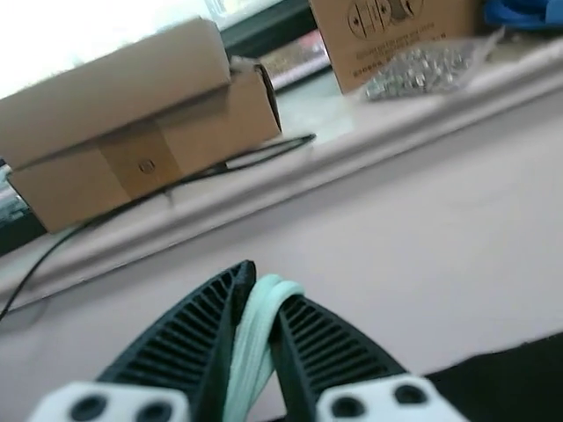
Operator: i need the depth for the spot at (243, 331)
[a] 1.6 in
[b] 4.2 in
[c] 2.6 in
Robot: [b]
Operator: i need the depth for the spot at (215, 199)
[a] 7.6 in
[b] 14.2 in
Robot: [b]
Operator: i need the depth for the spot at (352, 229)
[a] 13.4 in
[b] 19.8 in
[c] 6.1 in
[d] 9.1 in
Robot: [a]
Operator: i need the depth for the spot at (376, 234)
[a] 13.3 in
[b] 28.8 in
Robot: [a]
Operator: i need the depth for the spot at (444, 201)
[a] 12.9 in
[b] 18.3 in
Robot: [a]
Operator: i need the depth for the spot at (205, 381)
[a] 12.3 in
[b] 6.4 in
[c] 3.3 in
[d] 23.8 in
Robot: [c]
